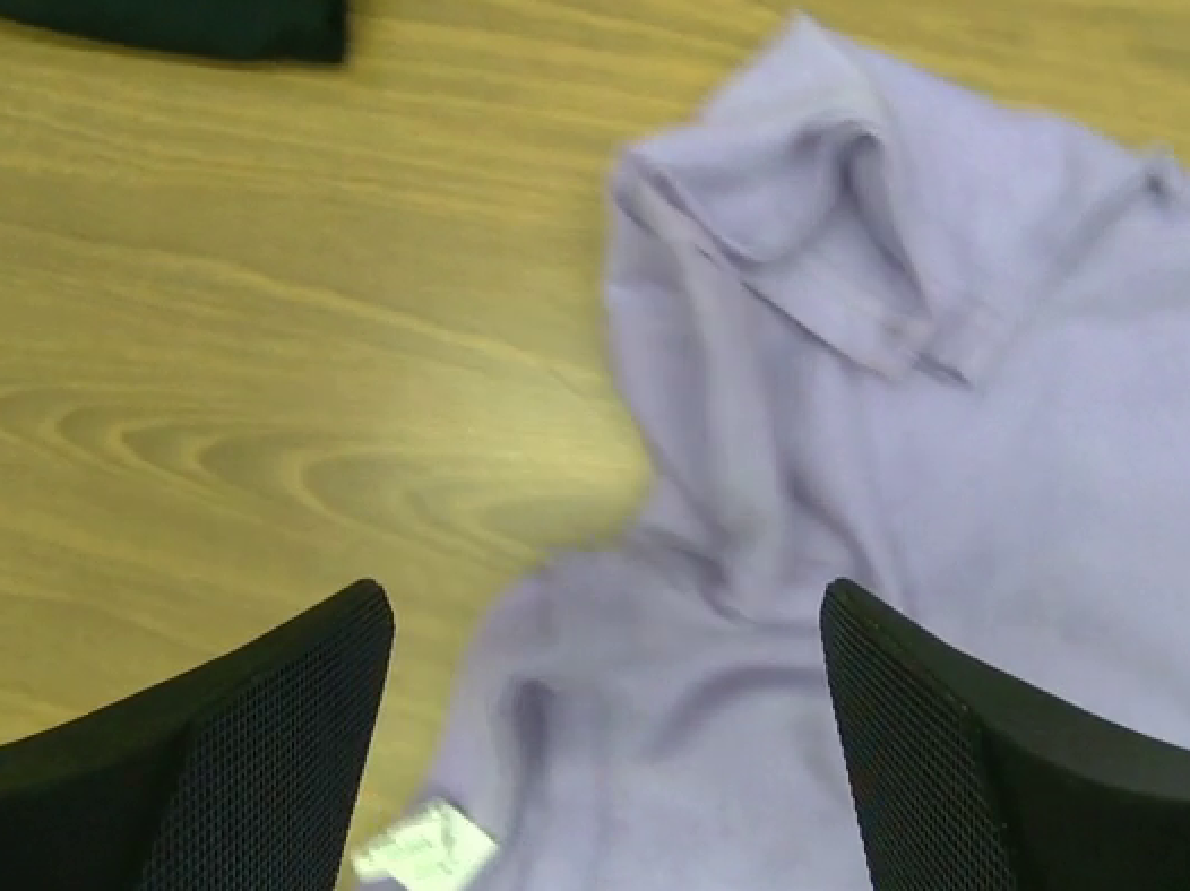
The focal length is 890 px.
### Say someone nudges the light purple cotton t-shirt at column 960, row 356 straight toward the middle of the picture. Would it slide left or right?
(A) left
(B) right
(A) left

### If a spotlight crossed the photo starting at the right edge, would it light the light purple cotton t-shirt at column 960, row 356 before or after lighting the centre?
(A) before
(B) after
(A) before

